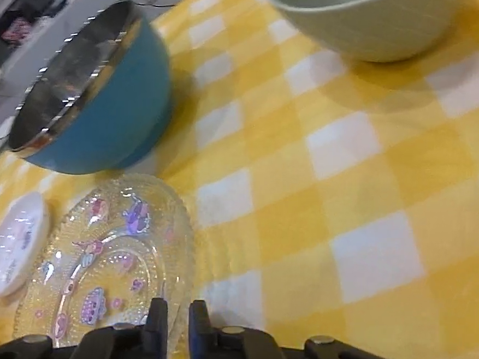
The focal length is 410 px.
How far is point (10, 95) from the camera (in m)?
1.749
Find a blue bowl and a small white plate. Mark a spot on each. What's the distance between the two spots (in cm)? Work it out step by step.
Blue bowl: at (96, 109), depth ≈ 21.2 cm
Small white plate: at (8, 264), depth ≈ 32.6 cm
Offset across the image ≈ 14.2 cm
Depth offset = 32.6 - 21.2 = 11.4 cm
Distance = √(offset across the image² + depth offset²) = √(14.2² + 11.4²) = 18.2 cm
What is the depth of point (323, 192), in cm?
16.0
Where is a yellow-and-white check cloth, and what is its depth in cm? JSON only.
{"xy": [430, 210], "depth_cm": 12.4}
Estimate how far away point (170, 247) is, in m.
0.177
